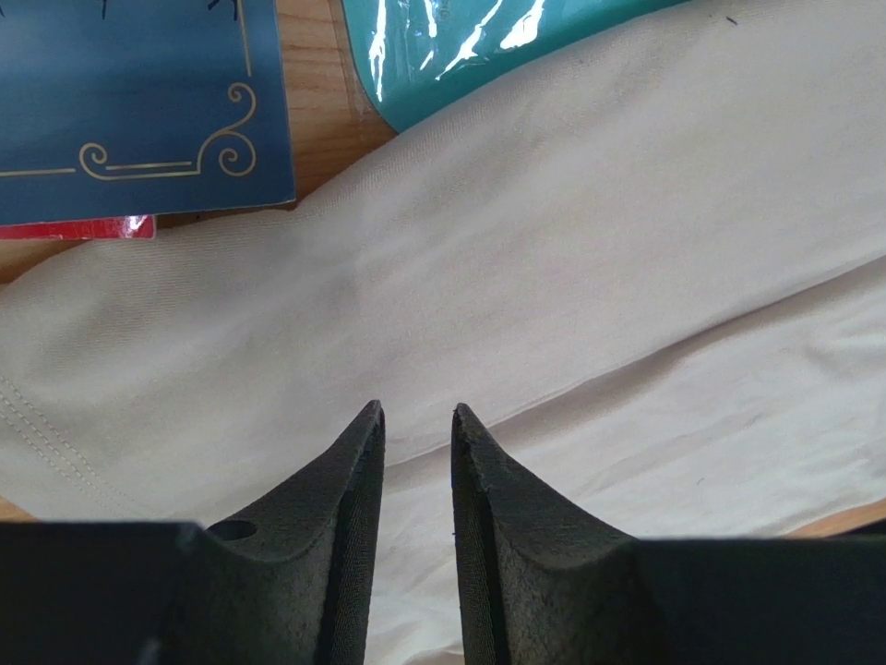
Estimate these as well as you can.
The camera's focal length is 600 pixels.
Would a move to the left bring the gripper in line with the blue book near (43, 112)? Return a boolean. True
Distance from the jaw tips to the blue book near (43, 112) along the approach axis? Around 1.7 cm to go.
